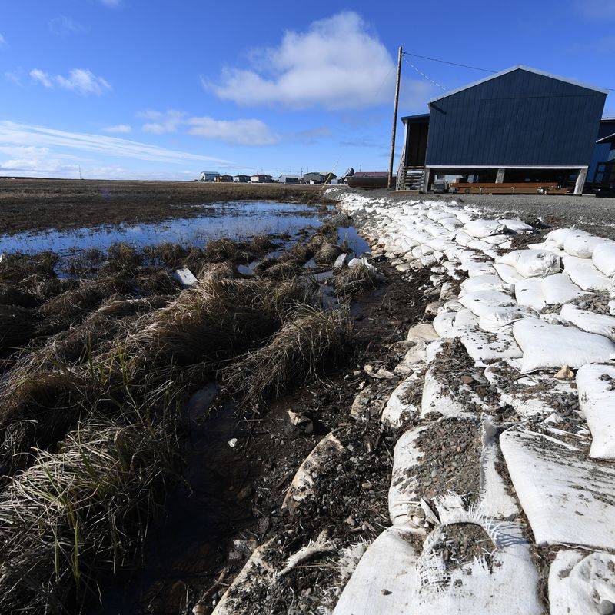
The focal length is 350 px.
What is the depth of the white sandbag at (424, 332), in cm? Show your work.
Endpoints: (406, 337), (438, 336)
Physical size ~ 33.9 cm
Apparent size = sqrt((438 - 406)**2 + (337 - 336)**2) = 32 px
Distance from the camera = focal length * physical size / apparent size = 350 * 33.9 / 32 = 370.8 cm
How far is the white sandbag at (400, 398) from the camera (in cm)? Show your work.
Endpoints: (418, 372), (393, 429)
Physical size ~ 44.2 cm
Apparent size = sqrt((418 - 393)**2 + (429 - 372)**2) = 62 px
Distance from the camera = focal length * physical size / apparent size = 350 * 44.2 / 62 = 249.5 cm
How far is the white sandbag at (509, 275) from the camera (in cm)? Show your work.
Endpoints: (494, 263), (517, 283)
Physical size ~ 36.7 cm
Apparent size = sqrt((517 - 494)**2 + (283 - 263)**2) = 30 px
Distance from the camera = focal length * physical size / apparent size = 350 * 36.7 / 30 = 428.2 cm
